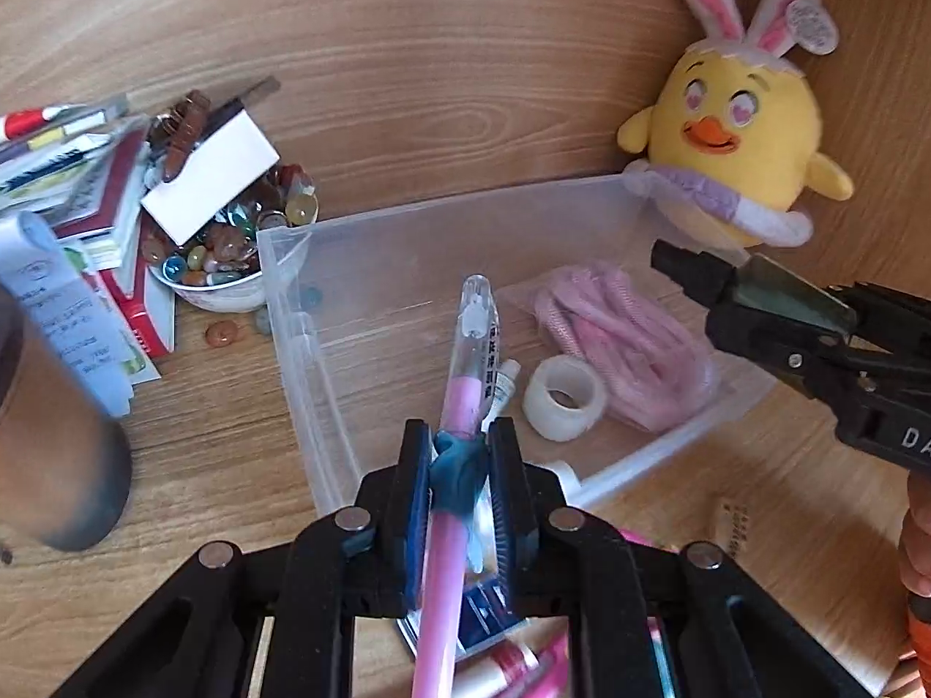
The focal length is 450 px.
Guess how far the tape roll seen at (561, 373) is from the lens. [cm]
22.1cm
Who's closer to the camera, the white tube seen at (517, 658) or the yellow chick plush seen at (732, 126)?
the white tube
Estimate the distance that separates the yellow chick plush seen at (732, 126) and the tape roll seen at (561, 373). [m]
0.231m
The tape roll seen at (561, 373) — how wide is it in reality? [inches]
1.6in
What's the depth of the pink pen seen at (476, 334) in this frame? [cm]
13.7cm
